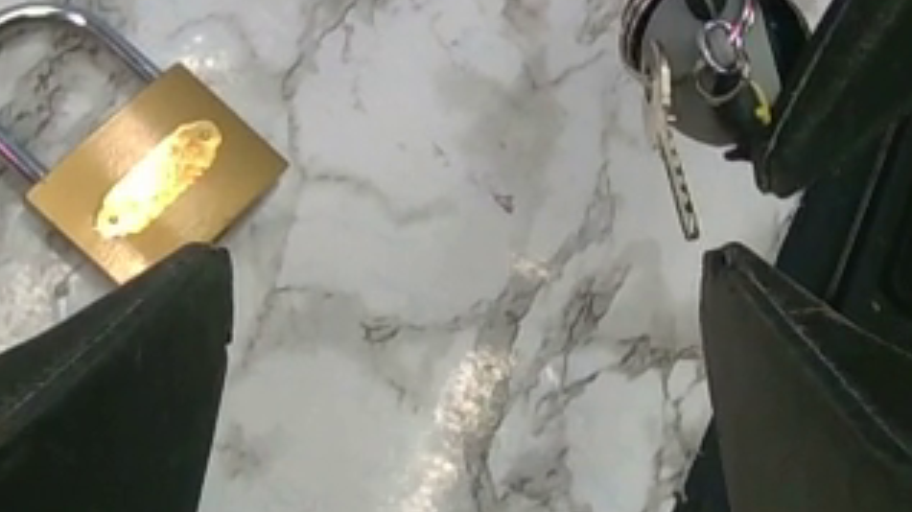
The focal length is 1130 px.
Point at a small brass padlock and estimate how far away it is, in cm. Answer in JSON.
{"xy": [171, 171], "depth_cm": 35.3}
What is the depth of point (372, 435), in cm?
36.5
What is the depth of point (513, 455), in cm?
38.2
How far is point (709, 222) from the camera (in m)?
0.449
